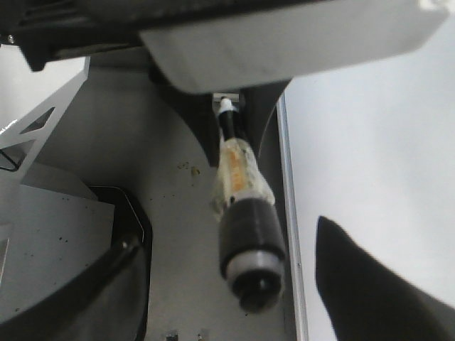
Robot self-check: advance 72 cm in gripper direction; still short of the whiteboard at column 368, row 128? (yes/no) No.
how much to nudge the hand left or right for the whiteboard
(in cm) Just the number. Use signs: + is right. 16.3
